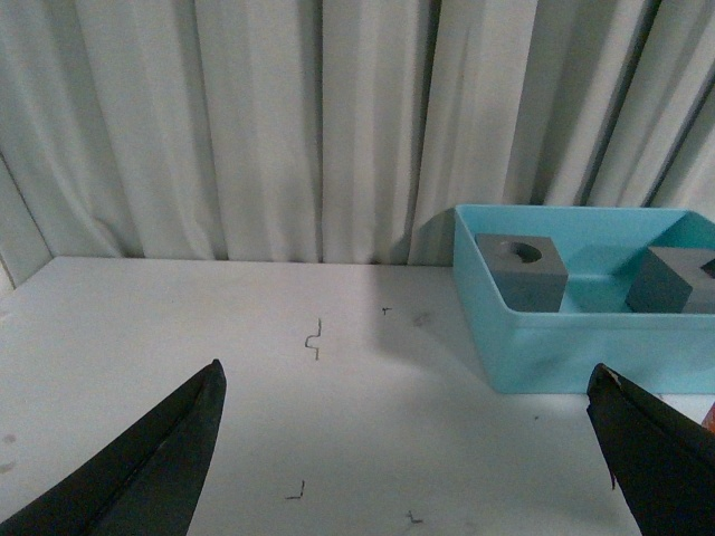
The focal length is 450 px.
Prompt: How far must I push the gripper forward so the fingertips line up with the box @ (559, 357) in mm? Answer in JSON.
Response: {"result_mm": 230}

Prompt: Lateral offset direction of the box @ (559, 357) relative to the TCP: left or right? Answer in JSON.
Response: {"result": "right"}

